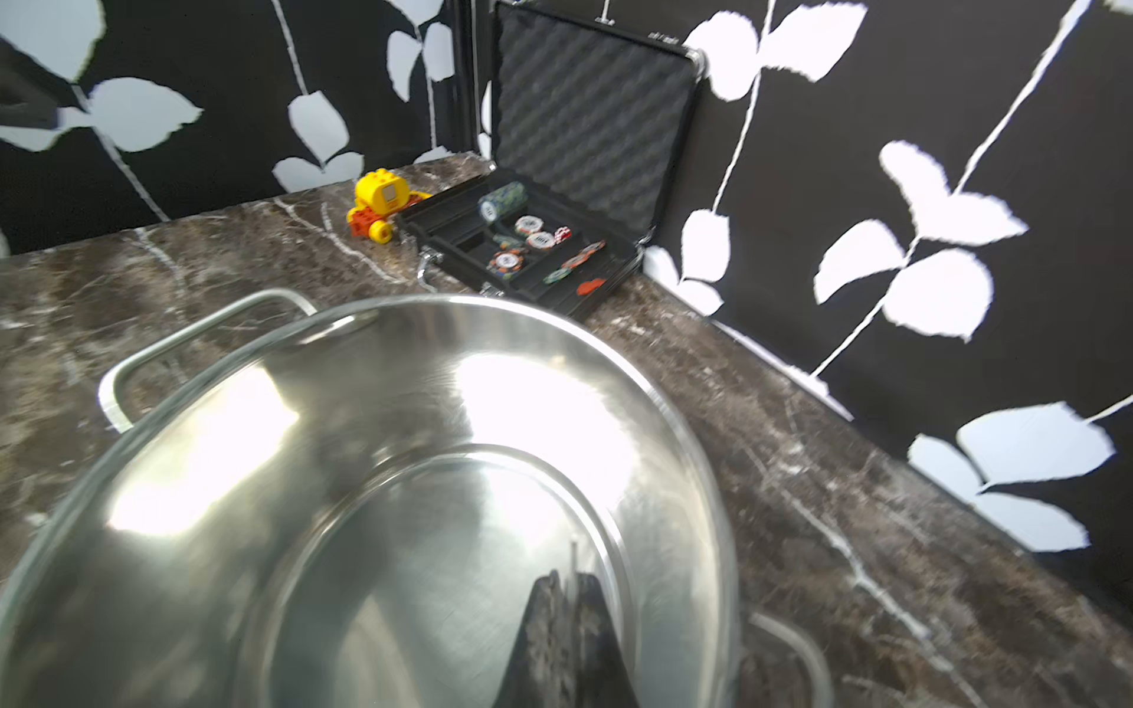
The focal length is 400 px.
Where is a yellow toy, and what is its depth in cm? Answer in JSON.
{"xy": [383, 195], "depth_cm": 53.4}
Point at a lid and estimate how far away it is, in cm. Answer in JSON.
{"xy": [592, 89], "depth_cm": 50.0}
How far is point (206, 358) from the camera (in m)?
0.405
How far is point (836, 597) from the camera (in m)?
0.321
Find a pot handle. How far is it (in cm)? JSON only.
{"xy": [183, 337], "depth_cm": 20.1}
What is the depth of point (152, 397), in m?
0.370
